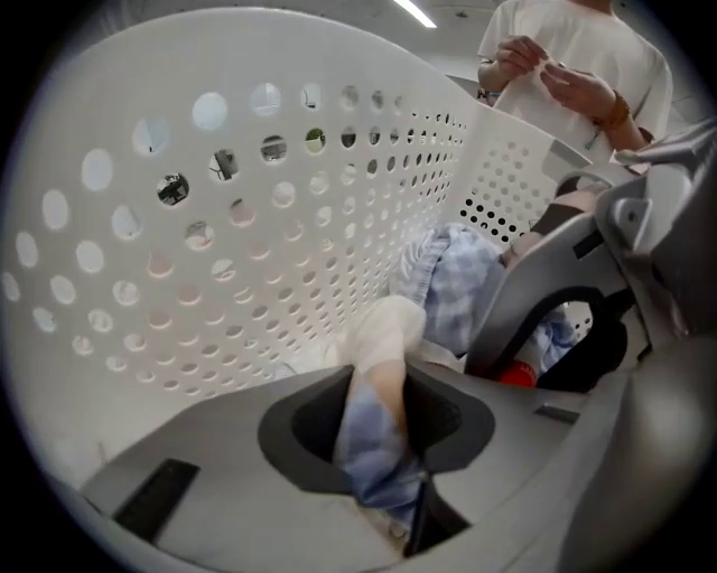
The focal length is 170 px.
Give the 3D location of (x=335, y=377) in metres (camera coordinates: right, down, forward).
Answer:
(-0.017, 0.054, 0.088)

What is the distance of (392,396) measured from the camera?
8.5cm

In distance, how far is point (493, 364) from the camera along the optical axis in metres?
0.071

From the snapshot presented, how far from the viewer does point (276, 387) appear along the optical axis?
0.220 feet

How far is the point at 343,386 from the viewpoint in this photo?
89 millimetres

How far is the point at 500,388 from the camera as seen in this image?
0.057 metres

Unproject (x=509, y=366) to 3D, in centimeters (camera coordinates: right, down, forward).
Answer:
(7.4, 4.3, 6.7)

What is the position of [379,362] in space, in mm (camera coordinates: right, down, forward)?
(8, 48, 97)

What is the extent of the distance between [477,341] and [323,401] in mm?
84

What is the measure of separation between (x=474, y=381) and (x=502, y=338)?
2.5cm

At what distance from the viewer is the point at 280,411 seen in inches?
2.02

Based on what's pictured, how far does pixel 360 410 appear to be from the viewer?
0.082m

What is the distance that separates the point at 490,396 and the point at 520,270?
0.056m

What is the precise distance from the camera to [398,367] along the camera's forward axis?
0.311 feet

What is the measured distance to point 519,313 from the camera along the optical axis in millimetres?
61
